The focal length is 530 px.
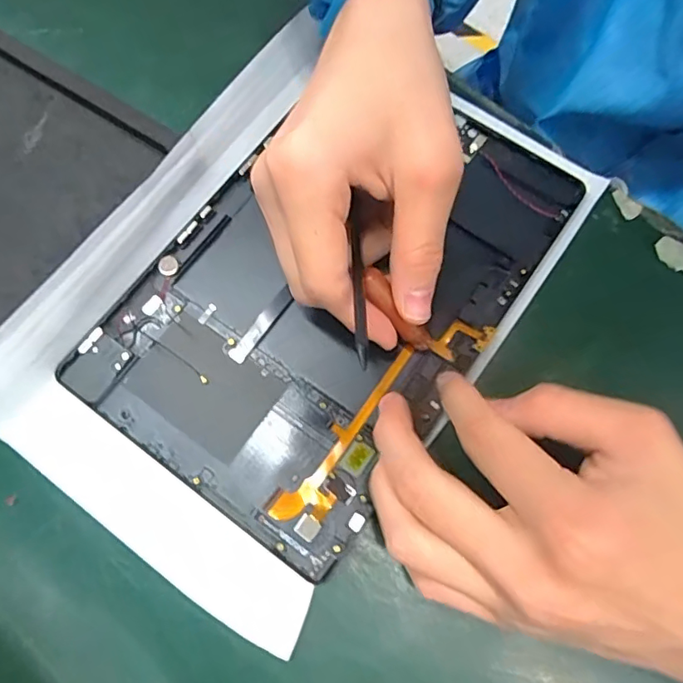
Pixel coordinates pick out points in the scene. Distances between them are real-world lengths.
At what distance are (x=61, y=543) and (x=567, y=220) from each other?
285mm

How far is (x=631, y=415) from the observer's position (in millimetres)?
197

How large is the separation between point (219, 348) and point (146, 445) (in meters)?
0.055

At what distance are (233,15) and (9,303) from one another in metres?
0.206

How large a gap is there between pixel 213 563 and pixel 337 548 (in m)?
0.053

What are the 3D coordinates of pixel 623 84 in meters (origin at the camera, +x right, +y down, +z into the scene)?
(0.144, -0.131, 0.269)

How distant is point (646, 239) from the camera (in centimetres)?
27.5

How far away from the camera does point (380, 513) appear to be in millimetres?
204

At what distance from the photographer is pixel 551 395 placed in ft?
0.678

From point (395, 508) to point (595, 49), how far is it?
26.1 cm

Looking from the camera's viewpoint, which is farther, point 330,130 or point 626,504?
point 330,130

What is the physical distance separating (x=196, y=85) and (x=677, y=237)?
27.7cm

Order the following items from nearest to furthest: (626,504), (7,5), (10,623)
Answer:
(626,504)
(10,623)
(7,5)

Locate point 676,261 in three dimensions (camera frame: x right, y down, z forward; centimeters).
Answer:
(17.2, -4.1, 27.1)

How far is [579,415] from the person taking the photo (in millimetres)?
200

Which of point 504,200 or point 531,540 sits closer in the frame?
point 531,540

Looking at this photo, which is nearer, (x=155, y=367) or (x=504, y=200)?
(x=155, y=367)

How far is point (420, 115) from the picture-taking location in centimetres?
20.1

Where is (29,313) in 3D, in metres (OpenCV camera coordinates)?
(-0.133, -0.012, 0.226)

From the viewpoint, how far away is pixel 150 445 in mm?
241

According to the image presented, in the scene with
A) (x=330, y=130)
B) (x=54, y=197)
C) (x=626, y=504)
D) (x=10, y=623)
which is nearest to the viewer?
(x=626, y=504)

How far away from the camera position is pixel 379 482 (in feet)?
0.692

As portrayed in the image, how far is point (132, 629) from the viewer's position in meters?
0.219
